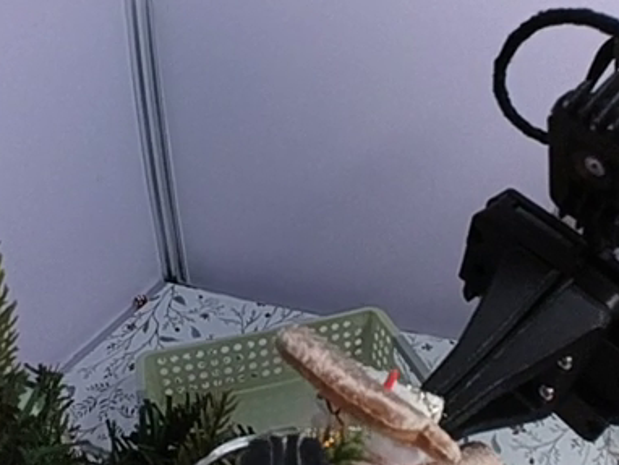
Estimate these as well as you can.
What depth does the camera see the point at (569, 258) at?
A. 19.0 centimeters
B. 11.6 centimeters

A

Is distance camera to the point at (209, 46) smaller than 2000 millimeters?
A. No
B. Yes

B

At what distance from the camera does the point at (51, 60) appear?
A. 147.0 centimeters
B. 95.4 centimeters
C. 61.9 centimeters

C

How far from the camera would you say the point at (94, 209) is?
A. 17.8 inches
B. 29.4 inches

B

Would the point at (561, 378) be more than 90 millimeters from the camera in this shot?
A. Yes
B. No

A

